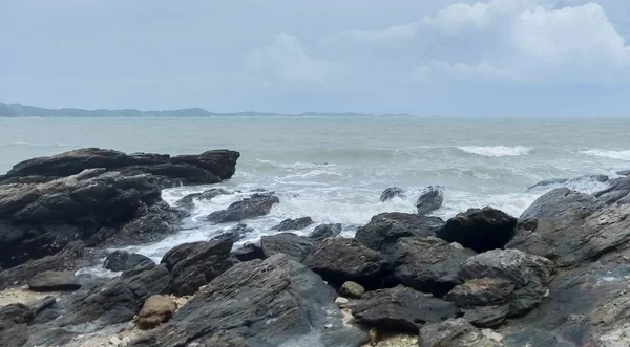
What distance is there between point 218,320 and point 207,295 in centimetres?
95

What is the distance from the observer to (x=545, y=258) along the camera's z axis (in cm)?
1039

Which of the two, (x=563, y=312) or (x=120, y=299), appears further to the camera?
(x=120, y=299)

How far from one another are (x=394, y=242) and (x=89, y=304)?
21.1 feet

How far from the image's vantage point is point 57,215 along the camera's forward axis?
1748cm

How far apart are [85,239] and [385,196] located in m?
12.2

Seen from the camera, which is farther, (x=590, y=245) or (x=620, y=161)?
(x=620, y=161)

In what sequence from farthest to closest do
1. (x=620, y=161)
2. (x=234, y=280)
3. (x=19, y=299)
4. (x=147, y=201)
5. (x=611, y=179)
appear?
(x=620, y=161) > (x=611, y=179) > (x=147, y=201) > (x=19, y=299) > (x=234, y=280)

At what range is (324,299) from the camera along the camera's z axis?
33.3 feet

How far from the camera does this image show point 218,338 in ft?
27.7

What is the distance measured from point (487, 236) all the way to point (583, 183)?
611 inches

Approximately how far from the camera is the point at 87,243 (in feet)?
57.1

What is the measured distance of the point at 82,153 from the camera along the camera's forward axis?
2566 centimetres

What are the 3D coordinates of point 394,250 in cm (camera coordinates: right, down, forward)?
(167, 162, 1202)

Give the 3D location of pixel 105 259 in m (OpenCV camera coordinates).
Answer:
(-5.81, 2.39, 15.81)

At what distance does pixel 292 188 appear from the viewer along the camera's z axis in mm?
29375

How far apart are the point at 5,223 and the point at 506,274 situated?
14.2 metres

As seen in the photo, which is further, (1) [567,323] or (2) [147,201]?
(2) [147,201]

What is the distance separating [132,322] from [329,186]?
20003mm

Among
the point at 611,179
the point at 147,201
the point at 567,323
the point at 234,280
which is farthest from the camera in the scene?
the point at 611,179

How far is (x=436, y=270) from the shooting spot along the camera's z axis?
1055 cm

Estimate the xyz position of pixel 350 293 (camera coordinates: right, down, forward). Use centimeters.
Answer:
(65, 223, 1061)

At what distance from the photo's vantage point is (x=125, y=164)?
2611 centimetres
